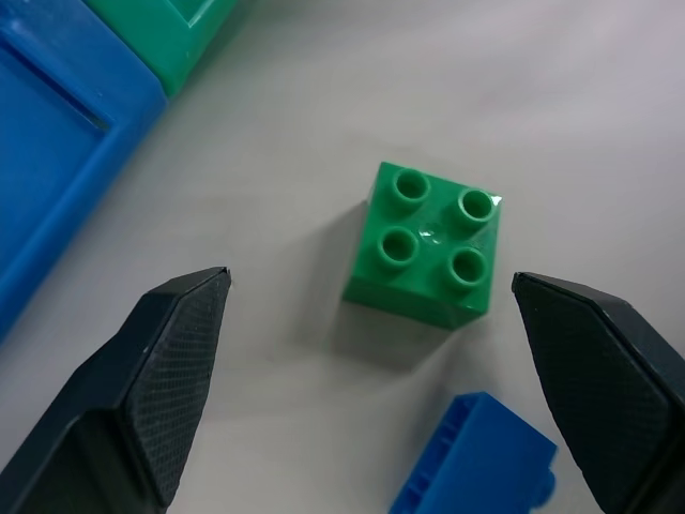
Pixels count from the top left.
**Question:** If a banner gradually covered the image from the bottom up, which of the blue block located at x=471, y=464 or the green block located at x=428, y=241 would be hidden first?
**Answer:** the blue block

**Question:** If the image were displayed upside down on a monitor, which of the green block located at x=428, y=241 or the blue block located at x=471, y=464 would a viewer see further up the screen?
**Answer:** the blue block

